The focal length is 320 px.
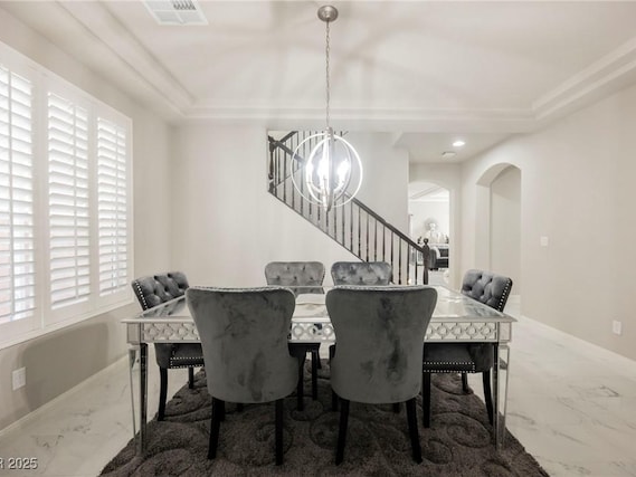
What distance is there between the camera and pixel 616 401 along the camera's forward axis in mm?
2287

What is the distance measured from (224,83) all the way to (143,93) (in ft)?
2.52

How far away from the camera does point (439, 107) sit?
374cm

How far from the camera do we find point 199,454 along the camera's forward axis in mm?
1790

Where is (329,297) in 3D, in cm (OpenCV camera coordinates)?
(6, 28, 153)

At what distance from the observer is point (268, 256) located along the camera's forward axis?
4.24 metres

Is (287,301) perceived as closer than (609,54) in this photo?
Yes

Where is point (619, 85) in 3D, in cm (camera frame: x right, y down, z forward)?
(283, -143, 289)

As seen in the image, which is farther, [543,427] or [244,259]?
[244,259]

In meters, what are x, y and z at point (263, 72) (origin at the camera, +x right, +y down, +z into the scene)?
(-0.51, -1.58, 3.07)

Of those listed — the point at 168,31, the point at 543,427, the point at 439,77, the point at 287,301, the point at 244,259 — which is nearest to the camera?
the point at 287,301

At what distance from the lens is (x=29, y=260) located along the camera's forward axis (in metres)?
2.13

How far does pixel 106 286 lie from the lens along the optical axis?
2882mm

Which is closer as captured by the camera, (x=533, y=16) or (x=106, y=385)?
(x=533, y=16)

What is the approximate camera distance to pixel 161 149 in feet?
12.8

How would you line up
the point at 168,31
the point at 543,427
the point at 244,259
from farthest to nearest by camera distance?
the point at 244,259, the point at 168,31, the point at 543,427

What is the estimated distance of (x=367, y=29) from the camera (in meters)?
2.38

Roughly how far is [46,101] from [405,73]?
9.36 feet

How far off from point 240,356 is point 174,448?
76 cm

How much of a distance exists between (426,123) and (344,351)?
10.7 ft

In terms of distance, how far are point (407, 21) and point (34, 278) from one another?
121 inches

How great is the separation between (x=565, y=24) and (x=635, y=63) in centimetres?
90

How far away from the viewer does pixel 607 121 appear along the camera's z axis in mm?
3144
